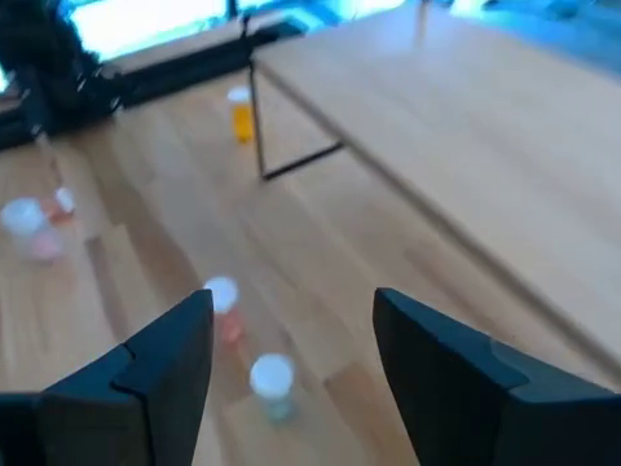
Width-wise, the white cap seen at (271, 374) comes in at 27 mm.
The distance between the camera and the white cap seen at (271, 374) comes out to 263 mm.
